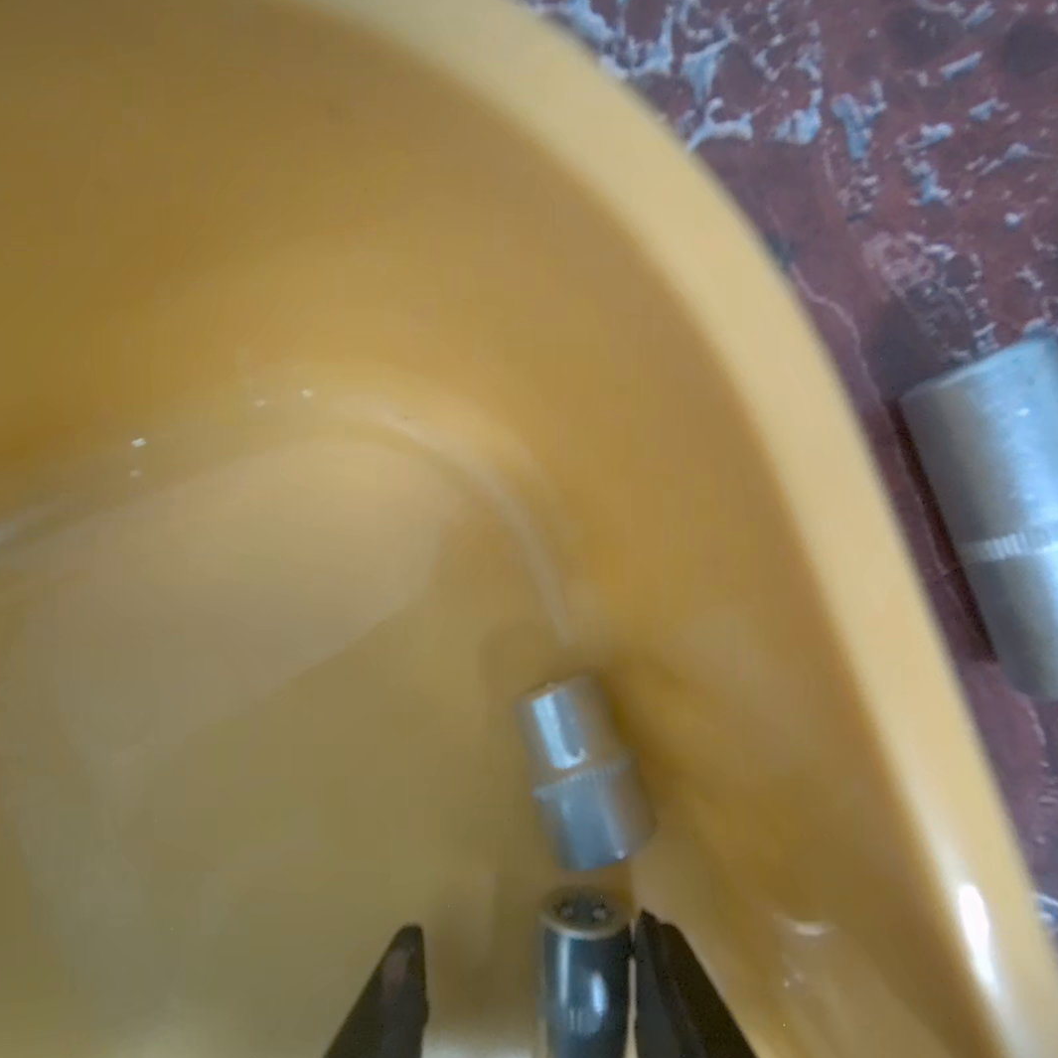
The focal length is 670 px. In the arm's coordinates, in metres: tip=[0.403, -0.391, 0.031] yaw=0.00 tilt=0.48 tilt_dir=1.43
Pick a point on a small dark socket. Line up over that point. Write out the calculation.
Small dark socket: pixel (576, 1014)
Going straight down, the gripper lands at: (534, 952)
Offset right in the image ≈ 0.005 m
Offset up in the image ≈ -0.004 m
Image right, in the arm's axes = (cos(yaw), sin(yaw)) = (cos(0.00), sin(0.00)) = (1.000, 0.000)
Image up, in the arm's axes = (-sin(yaw), cos(yaw)) = (0.000, 1.000)
Move = offset right * image right + offset up * image up = 0.005 * (1.000, 0.000) + (-0.004) * (0.000, 1.000) = (0.005, -0.004) m
New position = tip + move = (0.403, -0.391) + (0.005, -0.004) = (0.408, -0.395) m
Distance to move = sqrt(0.005^2 + (-0.004)^2) = 0.006 m
Lined up already (within 0.02 m)? 0.006 < 0.02, so yes
